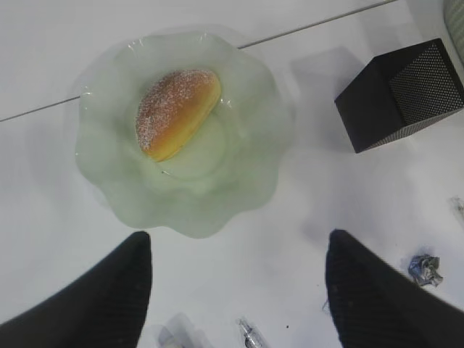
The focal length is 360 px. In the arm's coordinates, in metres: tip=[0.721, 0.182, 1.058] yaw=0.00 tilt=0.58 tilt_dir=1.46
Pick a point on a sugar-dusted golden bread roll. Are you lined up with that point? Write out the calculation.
Sugar-dusted golden bread roll: pixel (179, 101)
Where the gripper would land: (216, 243)
Error right in the image ≈ -0.041 m
Error up in the image ≈ 0.140 m
Image right, in the arm's axes = (cos(yaw), sin(yaw)) = (cos(0.00), sin(0.00)) = (1.000, 0.000)
Image up, in the arm's axes = (-sin(yaw), cos(yaw)) = (0.000, 1.000)
Move = error right × image right + error up × image up = -0.041 × (1.000, 0.000) + 0.140 × (0.000, 1.000) = (-0.041, 0.140) m
Goal = tip + move = (0.721, 0.182) + (-0.041, 0.140) = (0.680, 0.322) m
Distance to move = √((-0.041)² + 0.140²) = 0.146 m
Lined up (within 0.02 m)? 0.146 ≥ 0.02, so no
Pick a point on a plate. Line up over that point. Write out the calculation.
Plate: pixel (222, 175)
Where the gripper would land: (216, 243)
Error right in the image ≈ 0.006 m
Error up in the image ≈ 0.076 m
Image right, in the arm's axes = (cos(yaw), sin(yaw)) = (cos(0.00), sin(0.00)) = (1.000, 0.000)
Image up, in the arm's axes = (-sin(yaw), cos(yaw)) = (0.000, 1.000)
Move = error right × image right + error up × image up = 0.006 × (1.000, 0.000) + 0.076 × (0.000, 1.000) = (0.006, 0.076) m
Goal = tip + move = (0.721, 0.182) + (0.006, 0.076) = (0.727, 0.258) m
Distance to move = √(0.006² + 0.076²) = 0.076 m
Lined up to begin with (within 0.02 m)? 0.076 ≥ 0.02, so no
